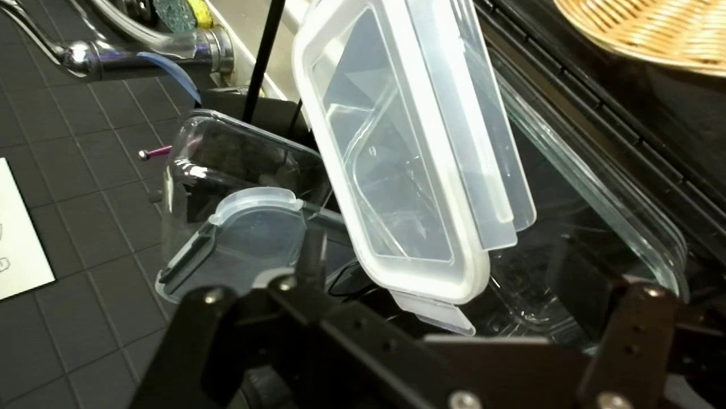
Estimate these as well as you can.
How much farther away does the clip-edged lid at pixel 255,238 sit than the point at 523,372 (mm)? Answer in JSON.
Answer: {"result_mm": 255}
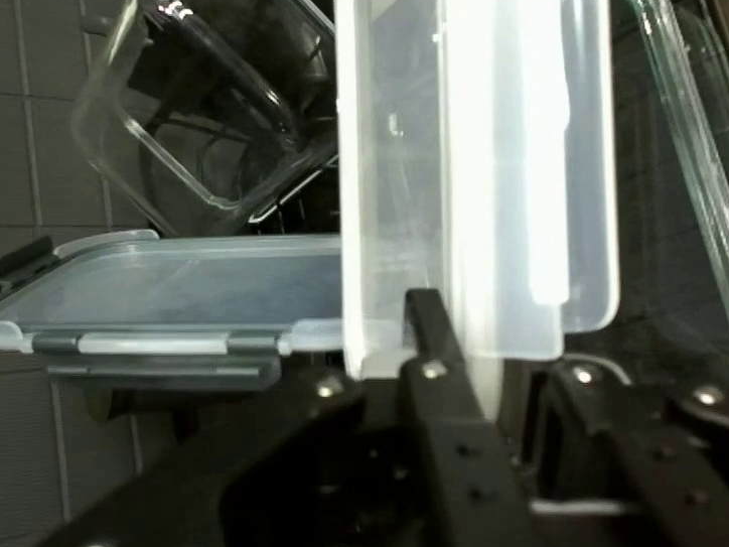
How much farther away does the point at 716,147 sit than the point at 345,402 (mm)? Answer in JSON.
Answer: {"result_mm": 103}
